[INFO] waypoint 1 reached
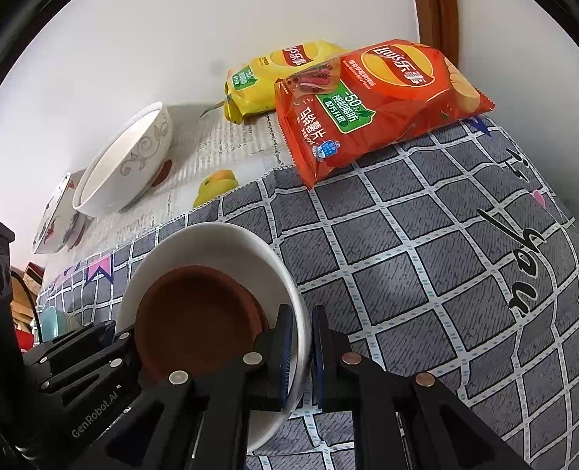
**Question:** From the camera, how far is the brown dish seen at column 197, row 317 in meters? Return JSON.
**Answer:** {"result_m": 0.112}

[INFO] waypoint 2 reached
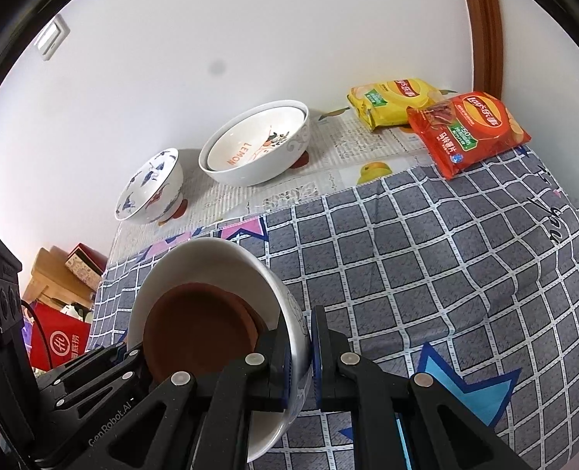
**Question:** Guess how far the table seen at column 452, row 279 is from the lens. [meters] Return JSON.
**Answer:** {"result_m": 0.195}

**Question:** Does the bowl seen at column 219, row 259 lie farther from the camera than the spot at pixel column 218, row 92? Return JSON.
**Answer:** {"result": false}

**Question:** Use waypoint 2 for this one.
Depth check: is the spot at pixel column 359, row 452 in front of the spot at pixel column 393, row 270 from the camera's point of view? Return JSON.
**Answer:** {"result": true}

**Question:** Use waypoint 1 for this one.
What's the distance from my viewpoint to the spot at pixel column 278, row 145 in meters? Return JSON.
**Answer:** {"result_m": 0.227}

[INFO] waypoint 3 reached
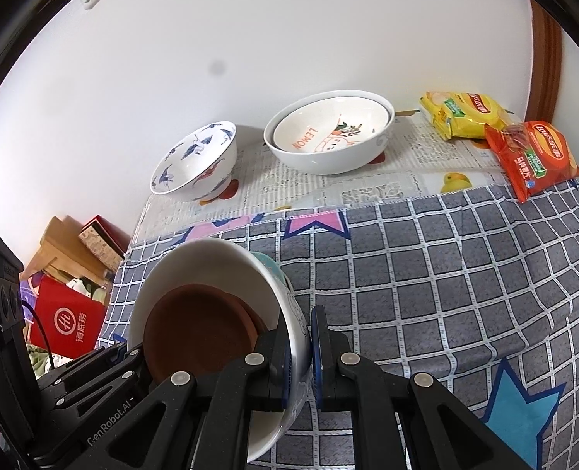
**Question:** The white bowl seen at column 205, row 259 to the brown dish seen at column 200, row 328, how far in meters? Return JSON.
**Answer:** {"result_m": 0.041}

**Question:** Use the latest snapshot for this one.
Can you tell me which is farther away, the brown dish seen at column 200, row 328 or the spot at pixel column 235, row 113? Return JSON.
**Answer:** {"result": "spot at pixel column 235, row 113"}

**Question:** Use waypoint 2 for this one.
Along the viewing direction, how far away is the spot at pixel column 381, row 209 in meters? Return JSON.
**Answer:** {"result_m": 0.267}

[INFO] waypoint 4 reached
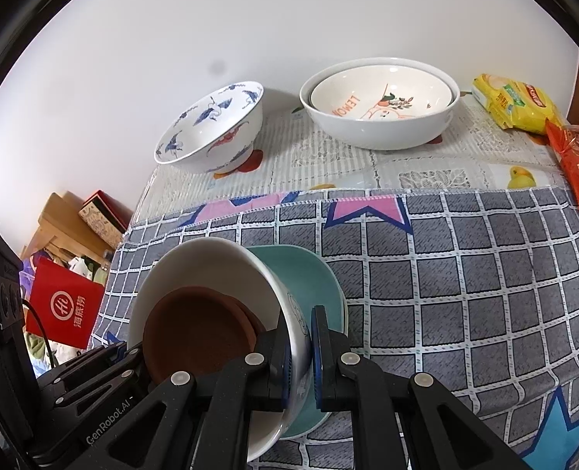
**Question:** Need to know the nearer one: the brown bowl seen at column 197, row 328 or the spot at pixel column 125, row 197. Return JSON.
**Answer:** {"result": "brown bowl seen at column 197, row 328"}

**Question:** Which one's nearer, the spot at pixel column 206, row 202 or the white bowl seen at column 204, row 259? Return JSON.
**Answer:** {"result": "white bowl seen at column 204, row 259"}

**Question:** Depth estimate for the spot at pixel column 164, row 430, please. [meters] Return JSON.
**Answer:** {"result_m": 0.041}

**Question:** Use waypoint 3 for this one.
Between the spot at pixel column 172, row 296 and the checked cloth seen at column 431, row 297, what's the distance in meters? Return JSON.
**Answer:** {"result_m": 0.224}

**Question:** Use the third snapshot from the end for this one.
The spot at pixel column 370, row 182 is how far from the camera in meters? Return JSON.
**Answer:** {"result_m": 0.290}

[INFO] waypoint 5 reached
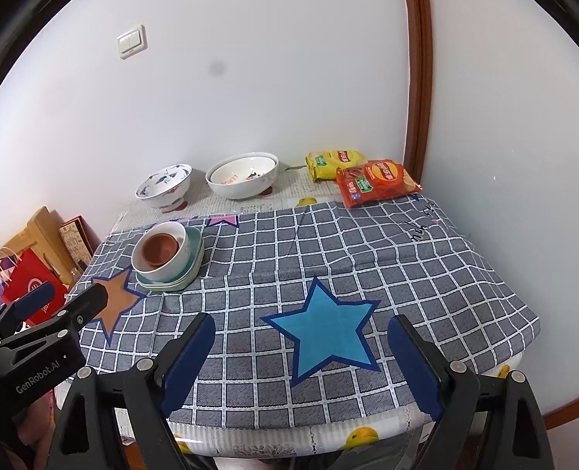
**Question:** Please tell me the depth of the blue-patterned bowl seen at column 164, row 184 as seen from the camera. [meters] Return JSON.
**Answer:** {"result_m": 0.669}

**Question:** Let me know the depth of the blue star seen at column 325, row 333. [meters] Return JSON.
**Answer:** {"result_m": 0.311}

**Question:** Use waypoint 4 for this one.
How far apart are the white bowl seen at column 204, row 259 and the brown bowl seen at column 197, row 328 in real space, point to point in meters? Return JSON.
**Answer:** {"result_m": 0.042}

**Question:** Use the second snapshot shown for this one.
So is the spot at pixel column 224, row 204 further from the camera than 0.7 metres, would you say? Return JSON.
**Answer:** {"result": false}

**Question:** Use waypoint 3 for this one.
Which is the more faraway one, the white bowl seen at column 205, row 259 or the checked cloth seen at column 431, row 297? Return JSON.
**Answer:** {"result": "checked cloth"}

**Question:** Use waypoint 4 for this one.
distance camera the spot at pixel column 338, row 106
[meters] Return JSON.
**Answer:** {"result_m": 0.297}

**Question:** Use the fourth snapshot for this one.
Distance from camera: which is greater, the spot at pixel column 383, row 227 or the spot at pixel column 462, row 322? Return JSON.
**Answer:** {"result": "spot at pixel column 383, row 227"}

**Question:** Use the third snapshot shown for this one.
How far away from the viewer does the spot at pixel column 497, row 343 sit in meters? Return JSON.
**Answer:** {"result_m": 0.141}

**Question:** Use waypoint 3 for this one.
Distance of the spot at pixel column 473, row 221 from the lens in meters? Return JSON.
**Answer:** {"result_m": 0.221}

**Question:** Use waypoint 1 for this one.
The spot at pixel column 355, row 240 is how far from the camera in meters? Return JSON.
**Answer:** {"result_m": 0.152}

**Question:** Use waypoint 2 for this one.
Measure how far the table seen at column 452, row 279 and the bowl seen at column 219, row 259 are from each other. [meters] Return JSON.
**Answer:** {"result_m": 0.213}

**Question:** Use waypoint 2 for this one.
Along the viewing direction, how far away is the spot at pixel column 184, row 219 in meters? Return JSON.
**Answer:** {"result_m": 0.408}

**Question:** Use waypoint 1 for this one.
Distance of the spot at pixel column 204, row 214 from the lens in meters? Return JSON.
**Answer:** {"result_m": 0.207}

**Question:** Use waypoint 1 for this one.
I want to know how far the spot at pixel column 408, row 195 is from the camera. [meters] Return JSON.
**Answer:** {"result_m": 0.160}

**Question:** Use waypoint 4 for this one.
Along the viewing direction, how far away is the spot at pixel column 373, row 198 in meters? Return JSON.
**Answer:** {"result_m": 0.218}

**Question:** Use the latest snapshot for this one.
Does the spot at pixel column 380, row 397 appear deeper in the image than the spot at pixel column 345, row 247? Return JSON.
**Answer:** {"result": false}

